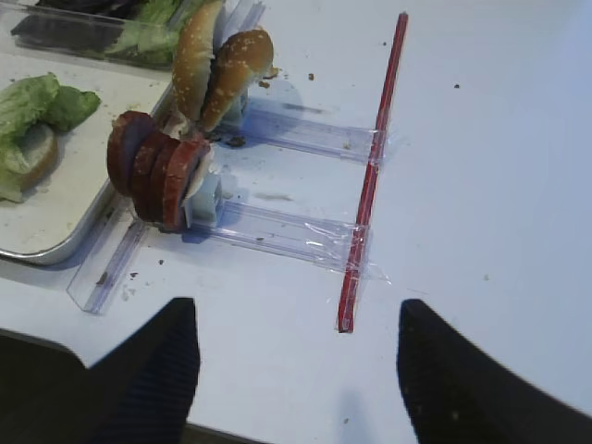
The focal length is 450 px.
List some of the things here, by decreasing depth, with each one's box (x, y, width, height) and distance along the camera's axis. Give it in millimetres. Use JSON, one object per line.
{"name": "clear plastic holder", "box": [0, 0, 265, 70], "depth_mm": 438}
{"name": "green lettuce", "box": [105, 0, 101, 66], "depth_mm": 427}
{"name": "clear plastic holder", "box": [216, 109, 170, 56], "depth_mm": 409}
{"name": "green lettuce", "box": [41, 86, 60, 46], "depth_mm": 399}
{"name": "green lettuce", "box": [0, 73, 59, 101], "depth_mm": 360}
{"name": "clear plastic holder", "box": [68, 198, 320, 116], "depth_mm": 346}
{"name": "metal tray", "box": [0, 53, 171, 212], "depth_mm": 346}
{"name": "green lettuce", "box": [0, 166, 22, 37], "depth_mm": 342}
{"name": "red strip", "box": [338, 13, 70, 320], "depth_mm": 330}
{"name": "sausage slice", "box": [130, 131, 46, 91], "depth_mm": 305}
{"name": "sausage slice", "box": [149, 139, 31, 84], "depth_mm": 305}
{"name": "sausage slice", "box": [163, 135, 48, 95], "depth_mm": 303}
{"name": "sausage slice", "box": [106, 111, 50, 85], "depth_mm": 300}

